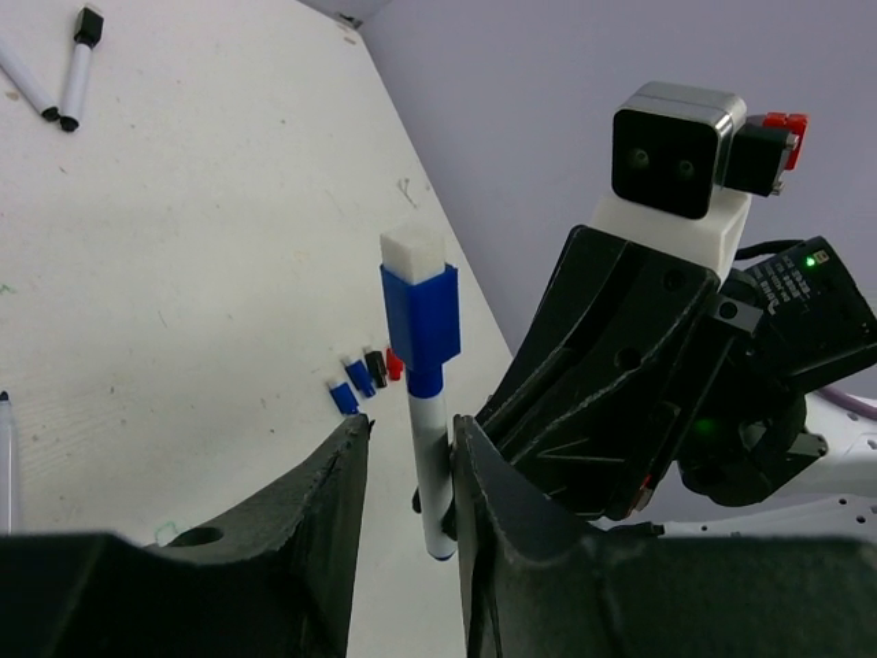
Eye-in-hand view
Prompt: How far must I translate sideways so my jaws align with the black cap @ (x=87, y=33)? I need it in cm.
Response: 22.9 centimetres left

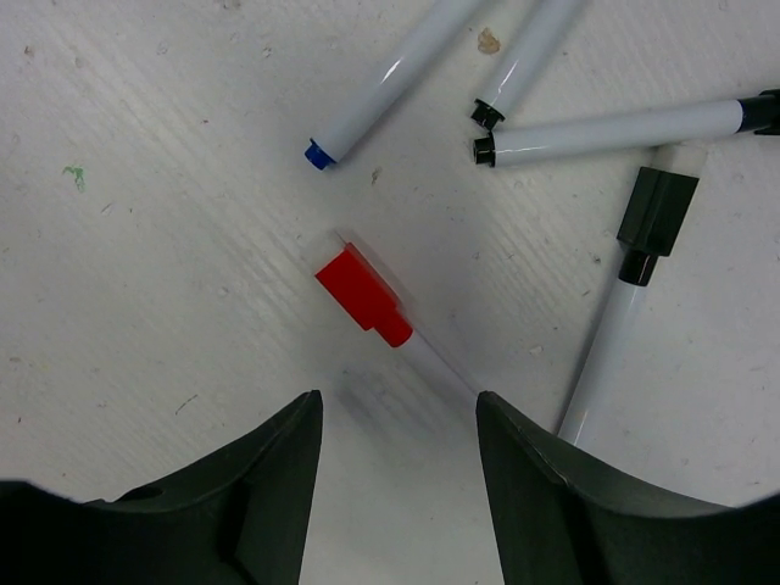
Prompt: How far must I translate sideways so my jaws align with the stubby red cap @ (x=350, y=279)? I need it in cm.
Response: 1.3 centimetres left

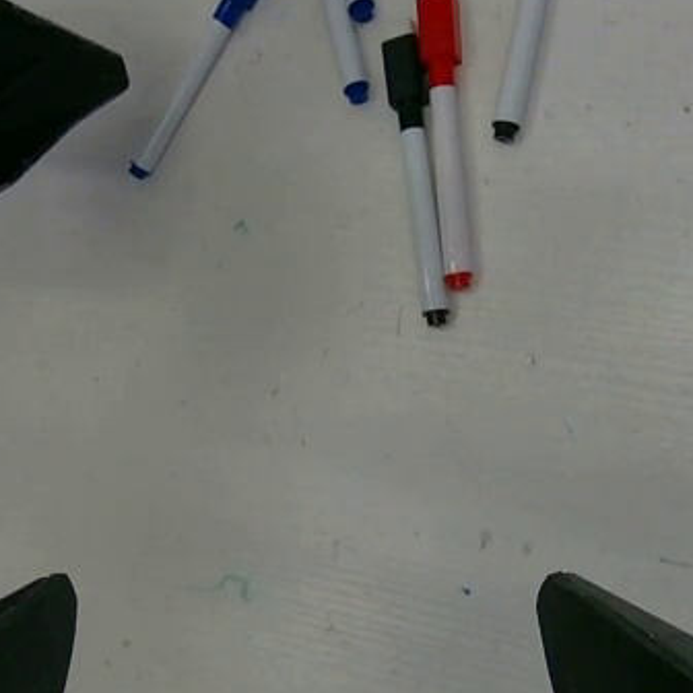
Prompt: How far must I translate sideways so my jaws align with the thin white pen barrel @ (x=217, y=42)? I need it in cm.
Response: 3.8 centimetres left

